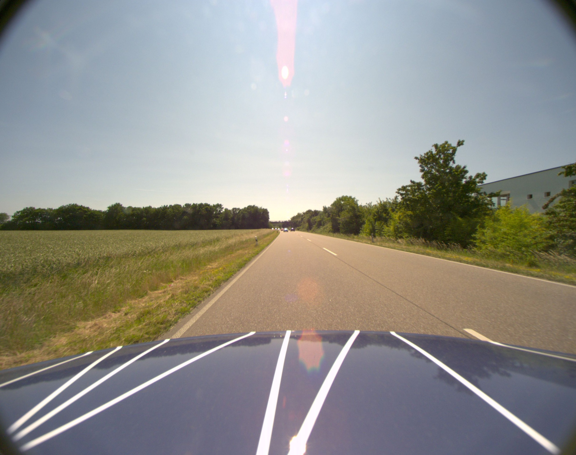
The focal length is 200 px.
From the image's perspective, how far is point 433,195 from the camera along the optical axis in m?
15.0

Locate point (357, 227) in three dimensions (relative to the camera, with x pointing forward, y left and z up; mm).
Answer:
(33486, -11246, 319)

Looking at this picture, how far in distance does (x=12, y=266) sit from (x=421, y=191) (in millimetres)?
21930

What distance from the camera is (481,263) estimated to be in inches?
311

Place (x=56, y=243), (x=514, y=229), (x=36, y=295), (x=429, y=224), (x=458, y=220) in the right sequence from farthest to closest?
(x=56, y=243), (x=429, y=224), (x=458, y=220), (x=514, y=229), (x=36, y=295)

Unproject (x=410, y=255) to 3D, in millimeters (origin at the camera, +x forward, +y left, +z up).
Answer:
(10605, -6344, -1367)

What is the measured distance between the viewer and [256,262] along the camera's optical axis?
10064 millimetres

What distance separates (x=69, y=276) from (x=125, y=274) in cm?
180

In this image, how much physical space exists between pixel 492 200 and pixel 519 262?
767 centimetres

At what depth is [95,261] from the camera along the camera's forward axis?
819cm

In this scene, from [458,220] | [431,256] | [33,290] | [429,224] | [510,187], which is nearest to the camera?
[33,290]

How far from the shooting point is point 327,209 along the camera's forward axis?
72.7 metres

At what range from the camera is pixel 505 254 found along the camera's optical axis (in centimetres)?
908

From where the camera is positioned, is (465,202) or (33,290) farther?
(465,202)

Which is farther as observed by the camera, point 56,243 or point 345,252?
point 56,243

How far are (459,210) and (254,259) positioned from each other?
672 inches

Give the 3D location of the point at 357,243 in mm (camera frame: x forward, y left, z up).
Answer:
(19051, -6382, -1258)

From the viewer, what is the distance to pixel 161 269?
28.4 feet

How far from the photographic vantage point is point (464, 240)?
13455mm

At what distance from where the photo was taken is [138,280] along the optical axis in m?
7.00

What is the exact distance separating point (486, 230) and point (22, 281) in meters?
21.6

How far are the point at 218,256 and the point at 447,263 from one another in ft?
37.2
